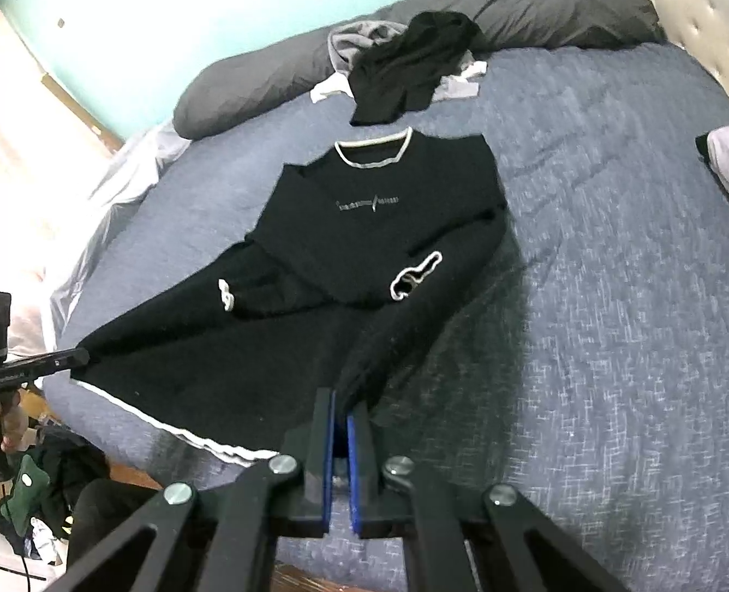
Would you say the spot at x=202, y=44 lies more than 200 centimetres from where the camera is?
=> nope
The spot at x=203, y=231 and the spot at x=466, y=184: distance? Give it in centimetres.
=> 58.2 centimetres
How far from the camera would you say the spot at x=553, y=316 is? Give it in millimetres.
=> 329 millimetres
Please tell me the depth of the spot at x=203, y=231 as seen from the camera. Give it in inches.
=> 28.0 inches
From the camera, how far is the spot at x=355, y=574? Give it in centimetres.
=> 24.5 centimetres
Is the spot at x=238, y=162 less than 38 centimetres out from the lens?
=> nope
